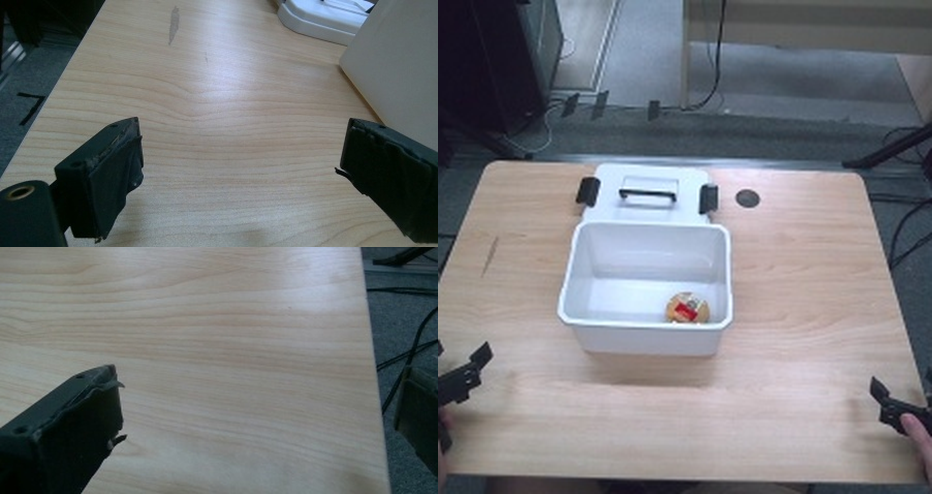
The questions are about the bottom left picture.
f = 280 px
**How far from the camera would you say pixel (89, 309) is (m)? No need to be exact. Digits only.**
0.19

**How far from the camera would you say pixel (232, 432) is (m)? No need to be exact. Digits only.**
0.12

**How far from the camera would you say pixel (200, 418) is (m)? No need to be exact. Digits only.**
0.13

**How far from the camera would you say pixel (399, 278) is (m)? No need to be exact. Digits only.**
1.10

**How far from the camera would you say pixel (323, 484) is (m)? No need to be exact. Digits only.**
0.11

